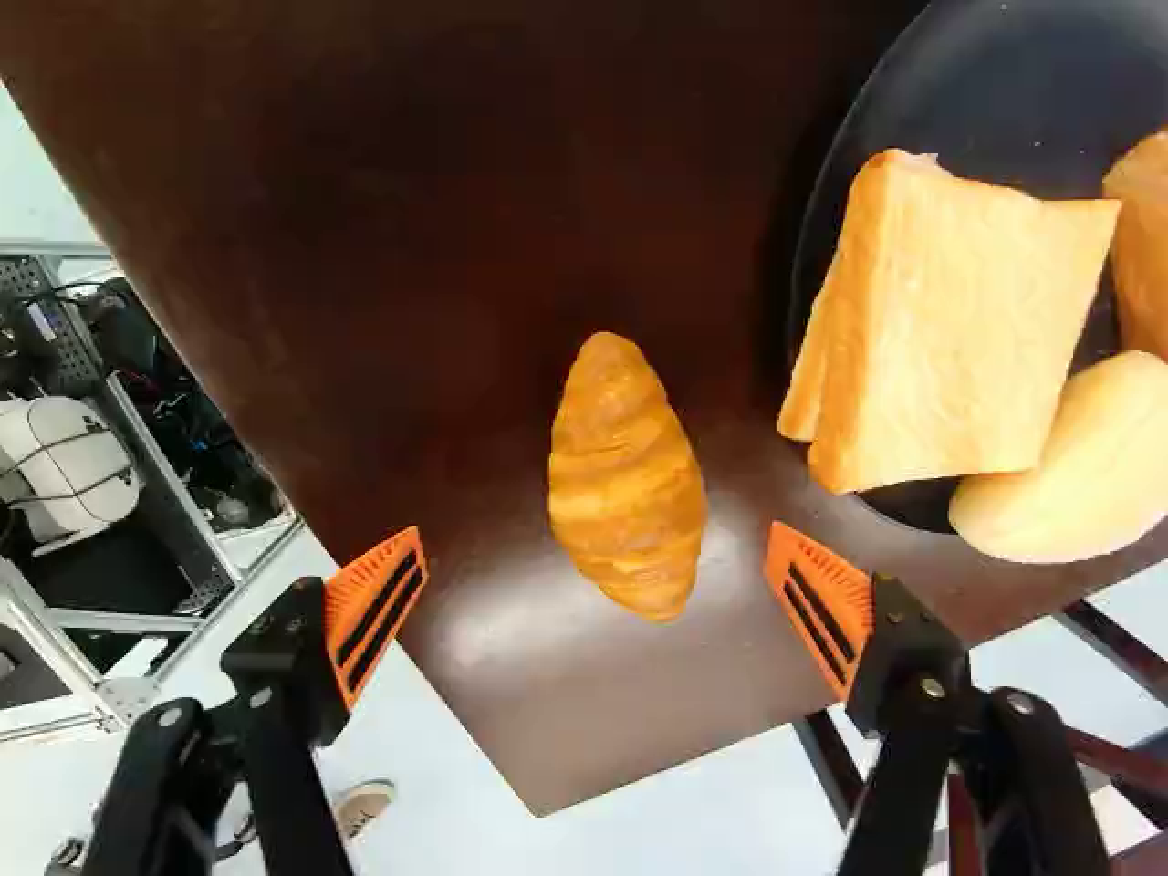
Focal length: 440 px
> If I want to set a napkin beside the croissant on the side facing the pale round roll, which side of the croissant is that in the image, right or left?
right
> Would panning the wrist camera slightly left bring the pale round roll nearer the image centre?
no
